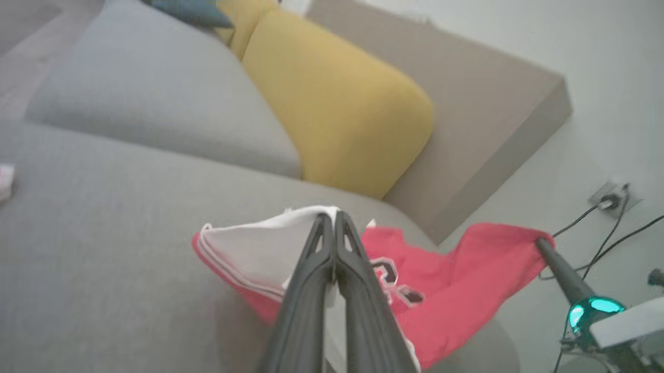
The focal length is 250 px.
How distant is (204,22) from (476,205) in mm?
1637

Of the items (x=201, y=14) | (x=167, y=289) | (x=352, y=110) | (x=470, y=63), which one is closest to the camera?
(x=167, y=289)

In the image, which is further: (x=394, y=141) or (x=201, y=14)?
(x=201, y=14)

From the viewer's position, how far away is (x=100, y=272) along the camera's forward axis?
7.78 inches

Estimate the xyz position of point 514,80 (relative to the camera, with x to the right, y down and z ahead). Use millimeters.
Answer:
(514, -333, 695)

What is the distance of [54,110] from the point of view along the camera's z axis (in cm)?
40.0

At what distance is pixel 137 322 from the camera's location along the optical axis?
0.614 ft

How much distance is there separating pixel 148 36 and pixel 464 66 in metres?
1.019

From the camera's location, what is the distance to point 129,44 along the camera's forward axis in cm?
64.8

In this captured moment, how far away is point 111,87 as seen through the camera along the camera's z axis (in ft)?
1.531

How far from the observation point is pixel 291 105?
3.008 ft

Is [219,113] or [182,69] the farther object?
[182,69]

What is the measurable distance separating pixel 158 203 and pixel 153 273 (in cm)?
9.6

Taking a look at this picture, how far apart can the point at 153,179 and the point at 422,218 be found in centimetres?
75.5

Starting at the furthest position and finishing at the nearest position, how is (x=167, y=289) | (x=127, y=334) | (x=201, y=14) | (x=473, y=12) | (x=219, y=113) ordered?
(x=201, y=14) → (x=473, y=12) → (x=219, y=113) → (x=167, y=289) → (x=127, y=334)

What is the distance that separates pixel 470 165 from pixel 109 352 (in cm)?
84.7

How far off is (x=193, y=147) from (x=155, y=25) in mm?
750

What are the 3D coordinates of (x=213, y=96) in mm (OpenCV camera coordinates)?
(-312, -269, 663)

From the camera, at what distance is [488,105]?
0.739m

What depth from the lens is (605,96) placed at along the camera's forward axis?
0.723m

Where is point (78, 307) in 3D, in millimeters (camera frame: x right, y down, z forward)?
(-183, 79, 172)

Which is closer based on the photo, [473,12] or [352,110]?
[352,110]

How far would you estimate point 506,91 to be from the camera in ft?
2.320
